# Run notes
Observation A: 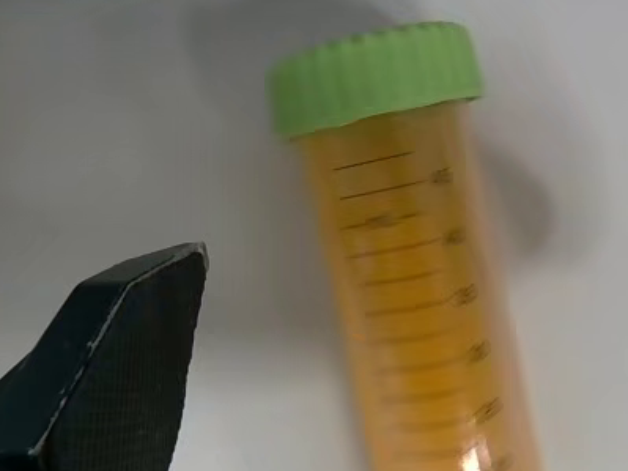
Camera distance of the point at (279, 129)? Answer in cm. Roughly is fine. 10 centimetres
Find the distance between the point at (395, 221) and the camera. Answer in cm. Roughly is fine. 10 centimetres
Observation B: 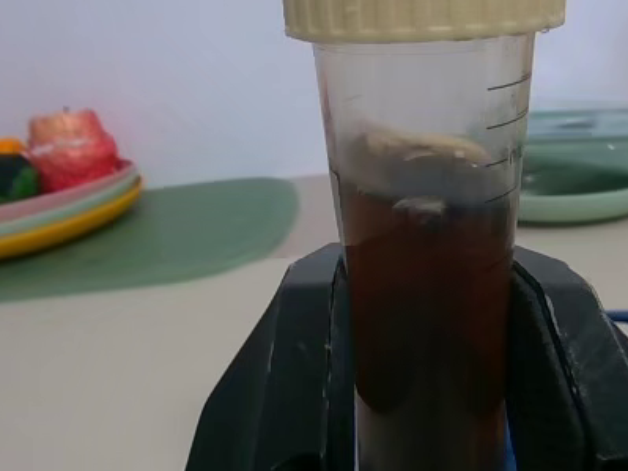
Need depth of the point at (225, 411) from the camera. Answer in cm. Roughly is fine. 7 centimetres
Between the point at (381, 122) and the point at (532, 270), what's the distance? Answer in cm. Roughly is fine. 3 centimetres
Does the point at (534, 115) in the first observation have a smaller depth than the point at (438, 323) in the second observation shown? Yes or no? no
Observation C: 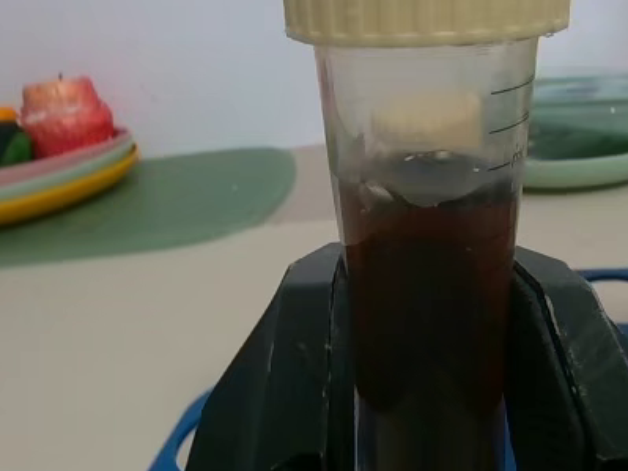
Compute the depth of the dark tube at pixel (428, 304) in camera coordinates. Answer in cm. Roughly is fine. 8 centimetres
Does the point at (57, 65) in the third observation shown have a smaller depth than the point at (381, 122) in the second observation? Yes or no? no
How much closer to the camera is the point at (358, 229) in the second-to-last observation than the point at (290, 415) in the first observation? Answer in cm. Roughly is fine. 4 centimetres
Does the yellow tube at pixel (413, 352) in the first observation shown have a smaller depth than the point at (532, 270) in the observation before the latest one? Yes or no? no
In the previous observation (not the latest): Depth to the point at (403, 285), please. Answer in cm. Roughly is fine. 8 centimetres
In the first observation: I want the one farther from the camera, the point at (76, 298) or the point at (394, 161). the point at (394, 161)
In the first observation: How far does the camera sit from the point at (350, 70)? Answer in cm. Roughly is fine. 9 centimetres
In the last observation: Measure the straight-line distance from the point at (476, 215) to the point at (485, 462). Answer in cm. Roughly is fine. 4 centimetres
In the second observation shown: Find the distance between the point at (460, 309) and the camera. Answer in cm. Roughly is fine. 8 centimetres
